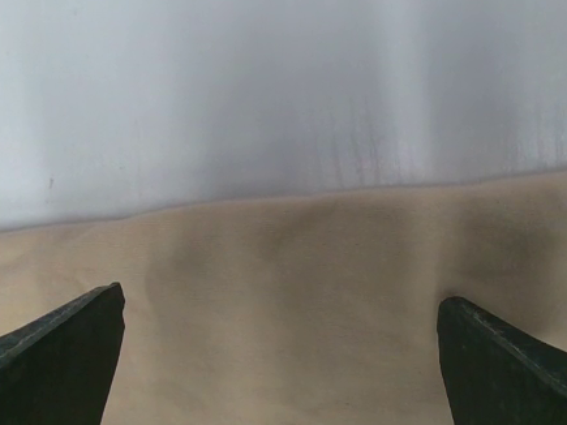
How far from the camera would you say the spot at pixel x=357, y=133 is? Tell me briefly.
The spot at pixel x=357, y=133 sits about 165 millimeters away.
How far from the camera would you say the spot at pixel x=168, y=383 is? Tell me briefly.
The spot at pixel x=168, y=383 sits about 187 millimeters away.
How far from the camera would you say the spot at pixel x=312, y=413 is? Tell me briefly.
The spot at pixel x=312, y=413 sits about 175 millimeters away.
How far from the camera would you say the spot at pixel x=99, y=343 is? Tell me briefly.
The spot at pixel x=99, y=343 sits about 132 millimeters away.
